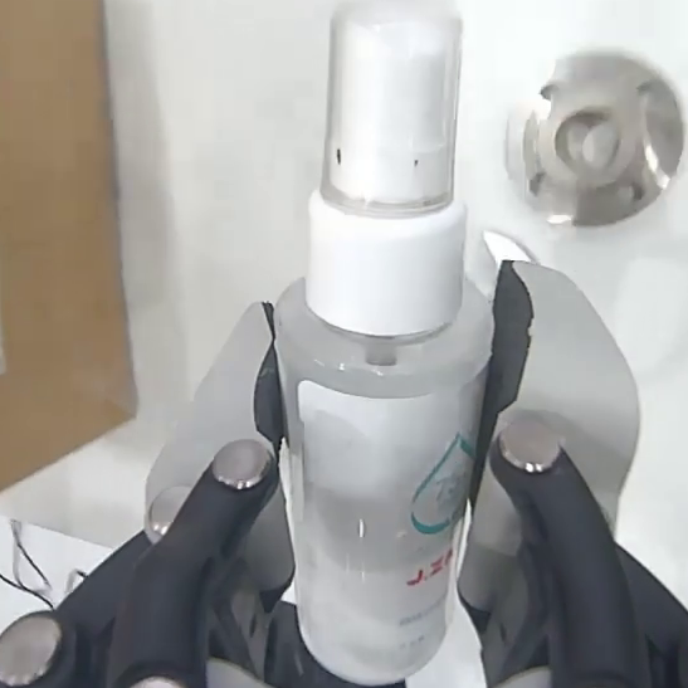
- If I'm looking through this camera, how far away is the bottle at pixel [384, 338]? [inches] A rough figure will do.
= 4
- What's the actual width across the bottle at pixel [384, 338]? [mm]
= 35
